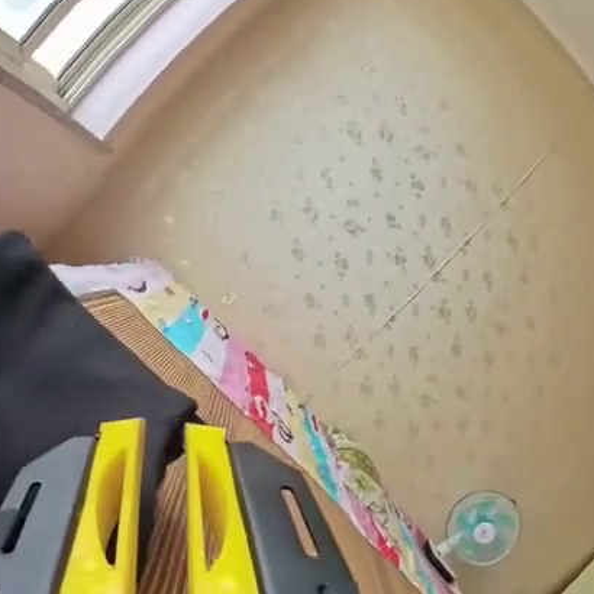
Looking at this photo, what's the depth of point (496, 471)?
232.5 centimetres
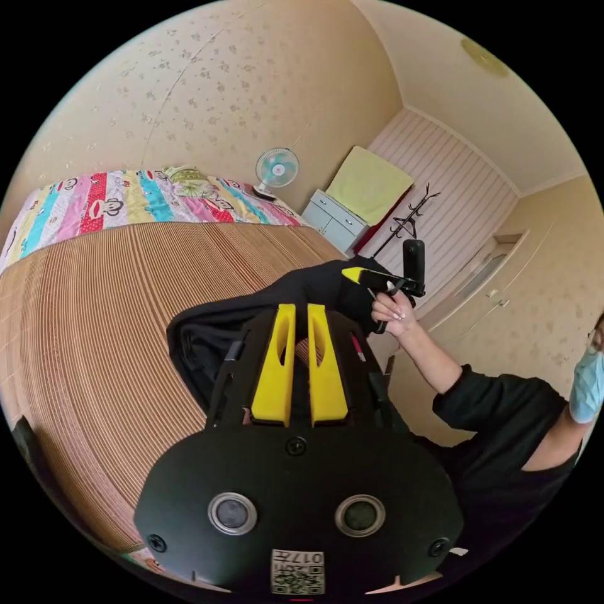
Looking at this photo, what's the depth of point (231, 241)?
82.1 centimetres
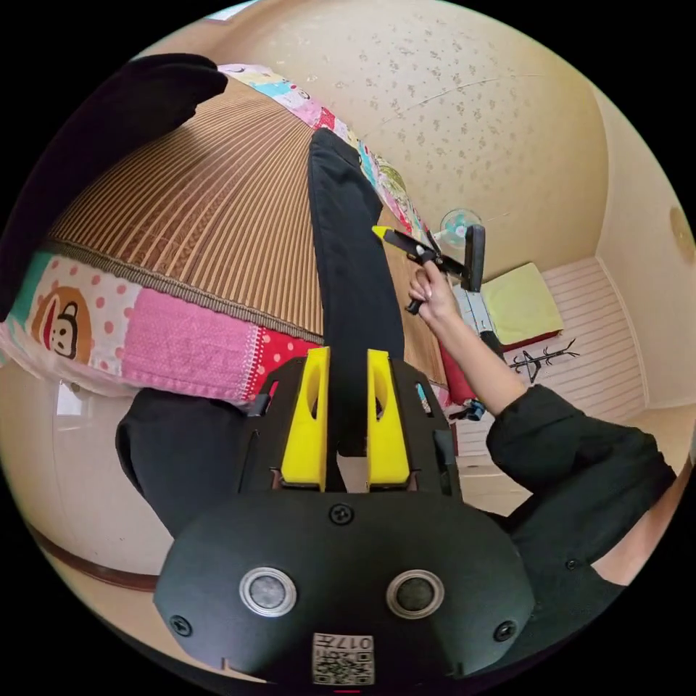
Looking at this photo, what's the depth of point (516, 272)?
230.5 centimetres
